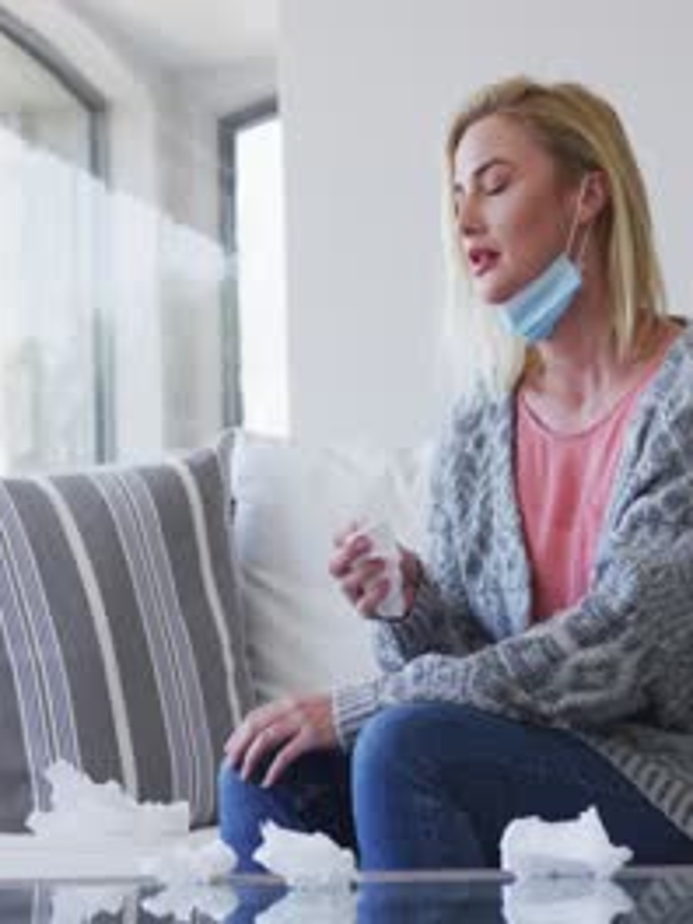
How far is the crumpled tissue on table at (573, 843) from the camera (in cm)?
145.6
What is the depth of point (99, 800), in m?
2.164
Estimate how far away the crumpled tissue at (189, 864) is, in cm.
151.3
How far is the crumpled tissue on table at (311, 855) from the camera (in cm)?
146.6
